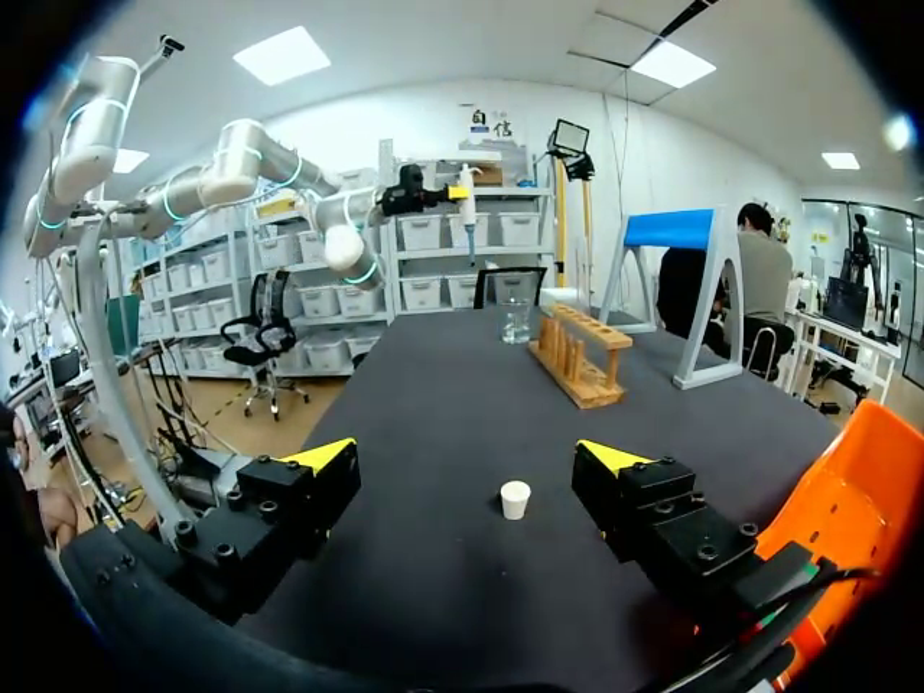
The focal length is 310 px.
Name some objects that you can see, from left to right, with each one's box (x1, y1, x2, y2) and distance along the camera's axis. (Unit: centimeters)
black office chair: [221, 270, 310, 422]; 175.0 cm
black office chair: [474, 267, 547, 309]; 164.7 cm
metal shelf: [474, 186, 552, 199]; 191.4 cm
small white cup: [501, 481, 531, 520]; 19.5 cm
glass beaker: [501, 296, 533, 344]; 60.6 cm
wooden test tube rack: [528, 305, 632, 409]; 44.7 cm

